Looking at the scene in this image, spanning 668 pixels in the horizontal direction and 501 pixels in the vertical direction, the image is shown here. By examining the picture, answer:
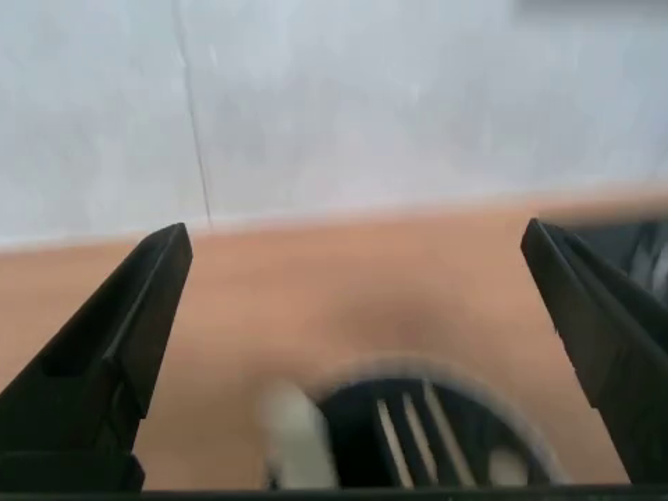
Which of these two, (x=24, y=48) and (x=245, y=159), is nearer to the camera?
(x=24, y=48)

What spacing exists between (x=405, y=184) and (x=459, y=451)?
0.530 meters

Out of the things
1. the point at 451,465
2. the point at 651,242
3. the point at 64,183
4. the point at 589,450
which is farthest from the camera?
the point at 651,242

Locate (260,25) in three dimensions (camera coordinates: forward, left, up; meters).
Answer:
(0.513, 0.084, 0.257)

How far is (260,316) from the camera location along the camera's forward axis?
1.763ft

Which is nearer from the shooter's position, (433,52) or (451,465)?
(451,465)

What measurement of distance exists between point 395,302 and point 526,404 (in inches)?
7.45

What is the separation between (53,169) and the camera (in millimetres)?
564

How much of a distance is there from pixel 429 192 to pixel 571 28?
29.4cm

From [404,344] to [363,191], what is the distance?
0.881 feet

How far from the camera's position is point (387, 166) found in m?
0.685

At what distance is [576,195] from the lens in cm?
83.4

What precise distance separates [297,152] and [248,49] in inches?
6.01

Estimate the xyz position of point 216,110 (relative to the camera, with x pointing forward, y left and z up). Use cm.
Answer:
(56.5, 14.8, 17.6)

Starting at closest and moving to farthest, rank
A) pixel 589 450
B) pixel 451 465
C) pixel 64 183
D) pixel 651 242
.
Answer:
pixel 451 465, pixel 589 450, pixel 64 183, pixel 651 242

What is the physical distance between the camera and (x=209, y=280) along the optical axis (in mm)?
574

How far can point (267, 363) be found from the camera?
0.489 metres

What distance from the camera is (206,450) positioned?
0.411m

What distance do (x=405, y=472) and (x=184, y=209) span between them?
20.50 inches

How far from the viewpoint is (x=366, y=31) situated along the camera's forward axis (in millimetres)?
547

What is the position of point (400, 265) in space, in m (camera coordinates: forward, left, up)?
(0.642, -0.093, -0.021)

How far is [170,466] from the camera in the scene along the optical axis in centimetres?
39.5

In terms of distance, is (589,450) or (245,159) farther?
(245,159)
